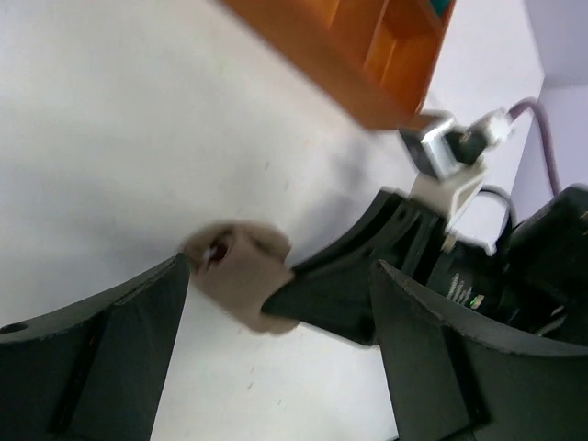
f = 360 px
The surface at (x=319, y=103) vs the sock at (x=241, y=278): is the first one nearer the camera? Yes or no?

No.

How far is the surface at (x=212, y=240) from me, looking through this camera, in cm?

Estimated at 23 cm.

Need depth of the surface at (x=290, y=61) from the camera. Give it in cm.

Around 26 cm.

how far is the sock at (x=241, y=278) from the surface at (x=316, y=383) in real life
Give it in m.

That's roughly 0.19 m.

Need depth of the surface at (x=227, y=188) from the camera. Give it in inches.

Approximately 10 in.

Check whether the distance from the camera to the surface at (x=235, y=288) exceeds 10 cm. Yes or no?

Yes.

